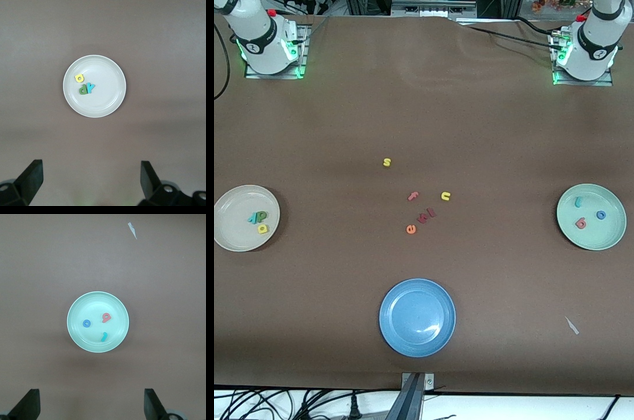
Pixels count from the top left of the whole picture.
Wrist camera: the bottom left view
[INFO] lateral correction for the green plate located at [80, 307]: Left
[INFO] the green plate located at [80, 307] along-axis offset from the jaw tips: 41.8 cm
